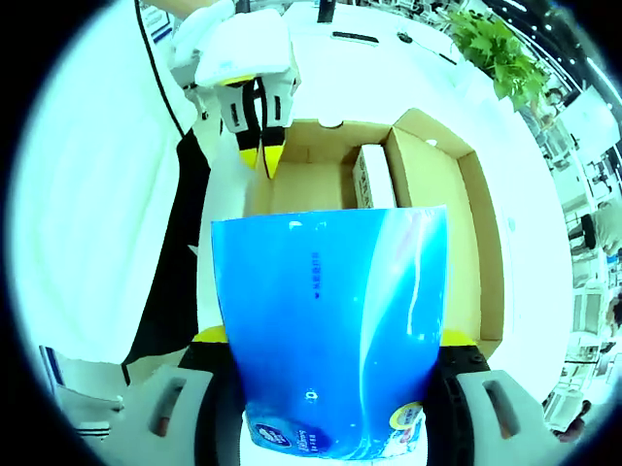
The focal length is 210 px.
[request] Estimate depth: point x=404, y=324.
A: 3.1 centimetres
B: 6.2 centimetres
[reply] B
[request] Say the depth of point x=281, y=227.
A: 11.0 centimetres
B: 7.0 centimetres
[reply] B
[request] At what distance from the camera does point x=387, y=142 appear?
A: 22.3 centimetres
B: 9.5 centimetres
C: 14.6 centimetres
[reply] A
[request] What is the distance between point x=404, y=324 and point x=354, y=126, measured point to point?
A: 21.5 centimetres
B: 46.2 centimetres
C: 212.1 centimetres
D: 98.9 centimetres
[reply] A
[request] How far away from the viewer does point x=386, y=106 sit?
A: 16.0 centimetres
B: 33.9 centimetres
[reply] B
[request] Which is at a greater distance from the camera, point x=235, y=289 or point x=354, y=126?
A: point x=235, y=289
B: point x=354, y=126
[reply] B
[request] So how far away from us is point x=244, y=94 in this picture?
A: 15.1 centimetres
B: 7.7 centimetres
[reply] A
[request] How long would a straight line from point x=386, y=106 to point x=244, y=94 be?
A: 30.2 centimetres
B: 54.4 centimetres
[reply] A
